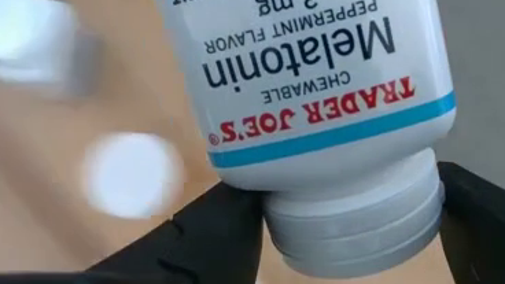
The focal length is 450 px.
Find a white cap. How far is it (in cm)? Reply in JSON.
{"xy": [133, 166], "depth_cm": 23.8}
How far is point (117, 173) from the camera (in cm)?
23.5
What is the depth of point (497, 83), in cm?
149.4
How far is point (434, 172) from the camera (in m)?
0.093
